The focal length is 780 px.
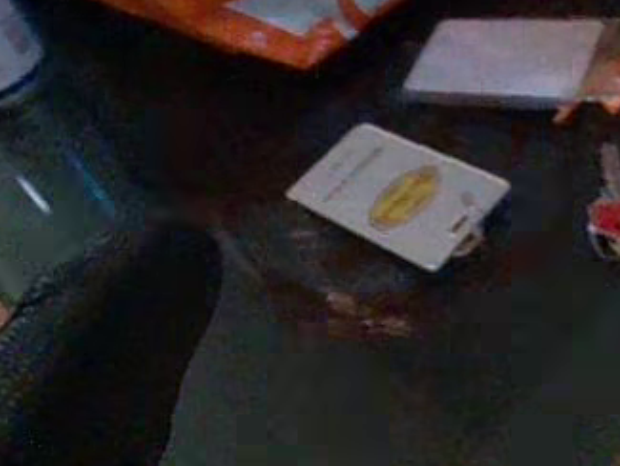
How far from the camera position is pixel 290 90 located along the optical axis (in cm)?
38.0

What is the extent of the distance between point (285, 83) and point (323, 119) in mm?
36

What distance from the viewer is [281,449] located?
0.271m

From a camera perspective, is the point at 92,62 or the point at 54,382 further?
the point at 92,62

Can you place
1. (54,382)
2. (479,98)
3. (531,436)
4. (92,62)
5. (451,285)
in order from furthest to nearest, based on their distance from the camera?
(92,62) > (479,98) > (451,285) > (531,436) > (54,382)

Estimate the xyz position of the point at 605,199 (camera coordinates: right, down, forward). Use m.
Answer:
(0.110, -0.012, 0.279)

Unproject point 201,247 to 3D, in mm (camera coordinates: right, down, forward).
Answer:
(-13, 2, 96)

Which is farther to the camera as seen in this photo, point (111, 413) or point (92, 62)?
point (92, 62)

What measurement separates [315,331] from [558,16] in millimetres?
192

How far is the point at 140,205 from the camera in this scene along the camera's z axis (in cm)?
36.4

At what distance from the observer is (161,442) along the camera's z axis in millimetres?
88

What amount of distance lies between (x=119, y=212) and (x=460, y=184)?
0.520 feet

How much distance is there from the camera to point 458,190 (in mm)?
301

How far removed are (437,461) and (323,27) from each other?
0.201 meters

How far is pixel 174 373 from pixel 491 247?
0.216 metres

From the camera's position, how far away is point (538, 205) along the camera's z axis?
29.5cm

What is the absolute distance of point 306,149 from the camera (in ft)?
1.154

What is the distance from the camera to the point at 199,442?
28.2cm

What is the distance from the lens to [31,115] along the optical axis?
432 mm

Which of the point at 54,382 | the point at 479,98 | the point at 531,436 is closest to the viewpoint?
the point at 54,382

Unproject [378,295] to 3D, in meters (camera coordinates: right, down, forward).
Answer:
(0.026, 0.023, 0.293)

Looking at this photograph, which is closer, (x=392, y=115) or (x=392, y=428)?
(x=392, y=428)

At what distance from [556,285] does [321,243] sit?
95mm
